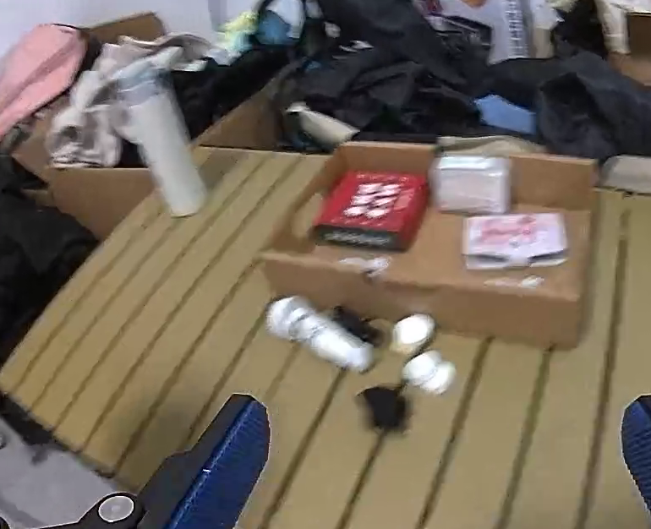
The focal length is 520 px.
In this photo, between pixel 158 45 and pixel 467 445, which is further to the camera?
pixel 158 45

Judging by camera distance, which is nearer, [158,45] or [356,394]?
[356,394]

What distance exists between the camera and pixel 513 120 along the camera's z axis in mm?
806

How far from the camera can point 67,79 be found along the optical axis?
1310 mm

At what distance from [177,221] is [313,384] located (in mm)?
368

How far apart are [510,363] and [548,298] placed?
0.252 feet

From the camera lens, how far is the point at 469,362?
1.464 feet

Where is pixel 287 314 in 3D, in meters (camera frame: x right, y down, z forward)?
(-0.037, 0.048, 0.502)

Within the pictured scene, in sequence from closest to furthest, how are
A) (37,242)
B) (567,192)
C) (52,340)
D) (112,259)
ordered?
(567,192) → (52,340) → (112,259) → (37,242)

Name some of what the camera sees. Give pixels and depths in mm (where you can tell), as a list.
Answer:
- white bottle (168, 151): 669 mm
- clear packet (473, 183)
- red box (372, 208): 579 mm
- white tube (320, 332): 477 mm
- pink packet (516, 236): 515 mm
- shallow cardboard tray (439, 286): 433 mm

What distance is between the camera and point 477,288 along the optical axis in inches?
16.37

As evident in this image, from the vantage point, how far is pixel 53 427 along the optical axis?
0.512 m

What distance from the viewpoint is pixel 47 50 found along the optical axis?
1.295 meters

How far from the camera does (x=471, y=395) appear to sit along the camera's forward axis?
0.424 meters

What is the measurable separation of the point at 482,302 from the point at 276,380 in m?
0.205

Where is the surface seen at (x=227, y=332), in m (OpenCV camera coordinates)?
(-0.106, 0.071, 0.549)

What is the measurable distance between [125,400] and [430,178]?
42.7cm

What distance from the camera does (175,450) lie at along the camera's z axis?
456 mm
